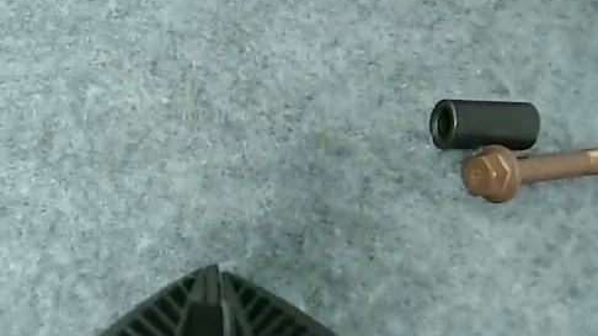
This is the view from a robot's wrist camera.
Operator: Depth to the copper bolt, please. Roughly is fine. Tell me briefly.
Robot: I'd estimate 8 inches.
Operator: What distance is the loose black sleeve from the camera at? Roughly is fine. Tell me briefly.
Robot: 8 inches.
